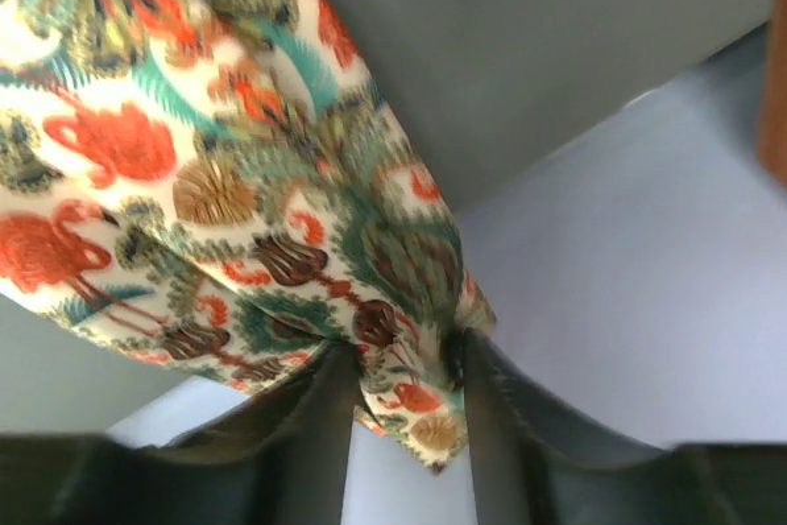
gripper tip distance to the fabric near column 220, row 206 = 3 inches
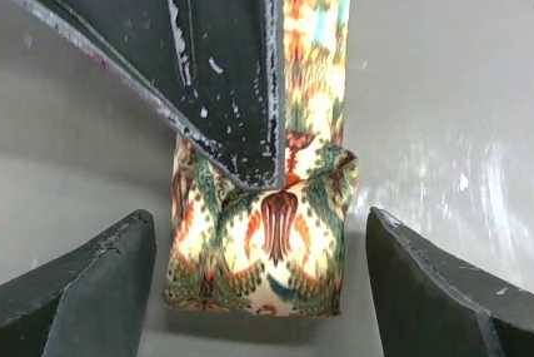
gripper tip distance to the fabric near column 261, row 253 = 1 inch
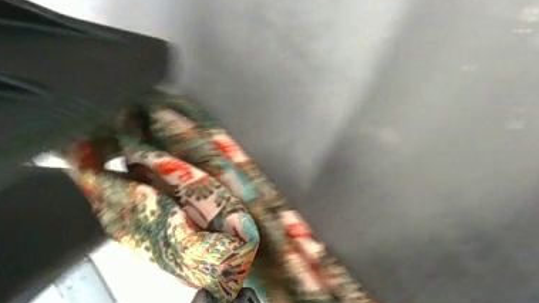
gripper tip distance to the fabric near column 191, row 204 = 1 inch
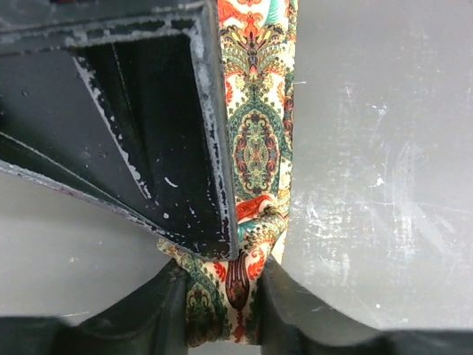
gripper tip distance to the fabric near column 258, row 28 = 4 inches
